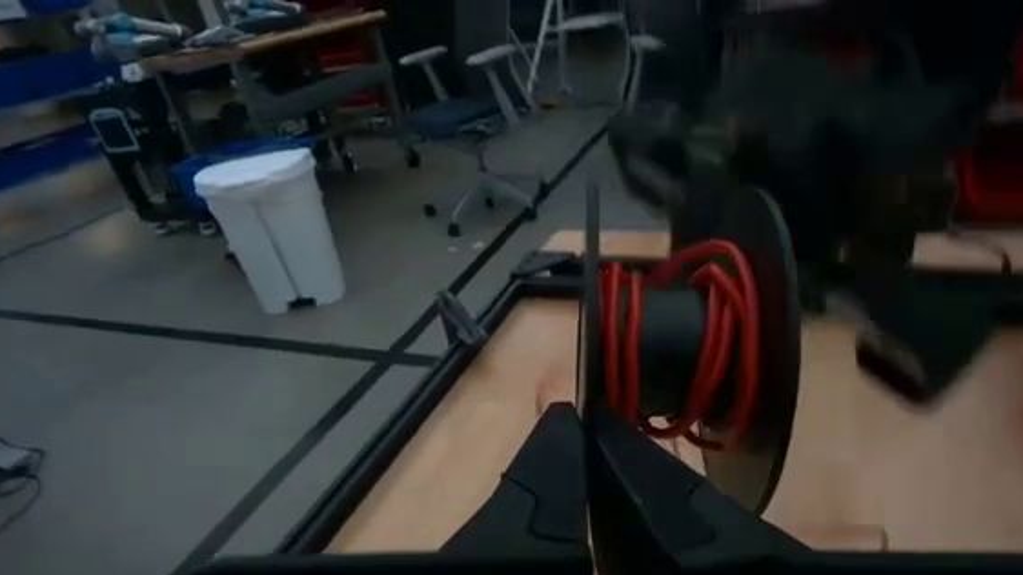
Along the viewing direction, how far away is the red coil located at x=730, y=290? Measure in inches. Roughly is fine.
Approximately 5 in
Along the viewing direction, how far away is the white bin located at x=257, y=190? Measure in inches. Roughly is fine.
Approximately 86 in
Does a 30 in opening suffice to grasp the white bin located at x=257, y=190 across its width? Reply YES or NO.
YES
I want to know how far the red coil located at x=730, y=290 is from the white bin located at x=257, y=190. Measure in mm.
Approximately 2379 mm
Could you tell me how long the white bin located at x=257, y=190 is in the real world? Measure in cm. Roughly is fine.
Approximately 61 cm
